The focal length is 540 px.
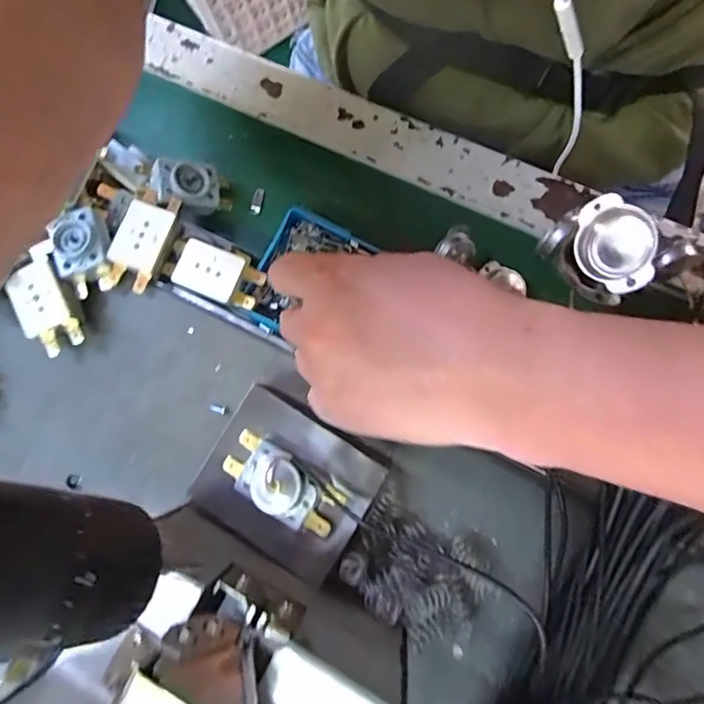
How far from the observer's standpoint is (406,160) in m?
0.333

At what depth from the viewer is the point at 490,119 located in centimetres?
33.6

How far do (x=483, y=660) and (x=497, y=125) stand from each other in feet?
0.990

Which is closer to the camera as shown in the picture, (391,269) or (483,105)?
(391,269)

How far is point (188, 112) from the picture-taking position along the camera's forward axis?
1.155 feet

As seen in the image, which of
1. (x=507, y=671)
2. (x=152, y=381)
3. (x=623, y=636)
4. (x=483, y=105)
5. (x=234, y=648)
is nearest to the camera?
(x=234, y=648)

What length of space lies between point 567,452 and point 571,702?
0.125 metres

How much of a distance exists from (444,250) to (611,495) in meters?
0.149

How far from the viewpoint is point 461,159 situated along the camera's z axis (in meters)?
0.329

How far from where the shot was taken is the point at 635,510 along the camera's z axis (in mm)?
236

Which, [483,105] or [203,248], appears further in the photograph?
[483,105]

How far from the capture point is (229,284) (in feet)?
0.981

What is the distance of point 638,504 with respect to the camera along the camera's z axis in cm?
23.6

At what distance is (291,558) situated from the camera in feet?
0.864

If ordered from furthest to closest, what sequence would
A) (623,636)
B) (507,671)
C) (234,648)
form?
(507,671) > (623,636) > (234,648)

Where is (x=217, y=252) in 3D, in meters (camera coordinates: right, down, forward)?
(-0.077, -0.057, 0.303)

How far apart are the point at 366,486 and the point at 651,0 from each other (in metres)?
0.244

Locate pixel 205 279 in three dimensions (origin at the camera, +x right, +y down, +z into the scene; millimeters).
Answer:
(-83, -41, 301)

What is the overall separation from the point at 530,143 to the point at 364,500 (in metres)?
0.240

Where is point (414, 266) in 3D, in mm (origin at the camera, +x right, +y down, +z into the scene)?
(25, -34, 211)

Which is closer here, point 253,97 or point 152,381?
point 152,381

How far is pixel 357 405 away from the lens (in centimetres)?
21.9

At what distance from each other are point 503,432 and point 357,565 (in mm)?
122
